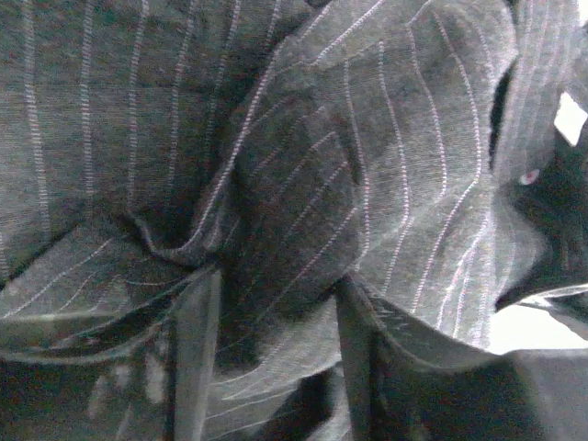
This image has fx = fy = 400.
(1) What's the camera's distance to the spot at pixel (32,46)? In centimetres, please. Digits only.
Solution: 9.6
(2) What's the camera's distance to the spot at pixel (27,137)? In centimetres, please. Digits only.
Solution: 10.6
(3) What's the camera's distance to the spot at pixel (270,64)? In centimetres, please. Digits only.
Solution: 12.8
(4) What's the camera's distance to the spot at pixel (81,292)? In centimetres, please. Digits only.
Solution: 12.8
